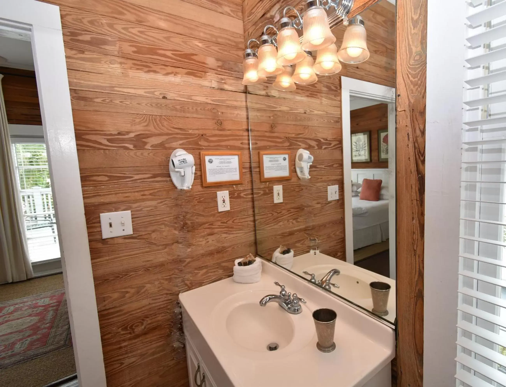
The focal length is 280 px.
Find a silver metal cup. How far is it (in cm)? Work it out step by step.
Pixel: (325, 329)
Edges: (324, 308), (326, 351)
Span in pixels = √((326 − 324)² + (351 − 308)²) = 43 px
Physical span ≈ 12.6 cm
Depth = focal length × physical span ÷ span in pixels = 280 × 12.6 ÷ 43 = 82.0 cm
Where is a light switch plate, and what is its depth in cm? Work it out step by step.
Pixel: (116, 224)
Edges: (100, 227), (131, 221)
Span in pixels = √((131 − 100)² + (227 − 221)²) = 32 px
Physical span ≈ 11.7 cm
Depth = focal length × physical span ÷ span in pixels = 280 × 11.7 ÷ 32 = 102.4 cm
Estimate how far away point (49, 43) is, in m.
0.931
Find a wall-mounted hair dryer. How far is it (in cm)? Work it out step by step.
Pixel: (181, 169)
Edges: (179, 149), (184, 189)
Span in pixels = √((184 − 179)² + (189 − 149)²) = 40 px
Physical span ≈ 16.3 cm
Depth = focal length × physical span ÷ span in pixels = 280 × 16.3 ÷ 40 = 114.1 cm
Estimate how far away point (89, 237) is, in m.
1.030
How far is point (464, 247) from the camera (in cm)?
67.9
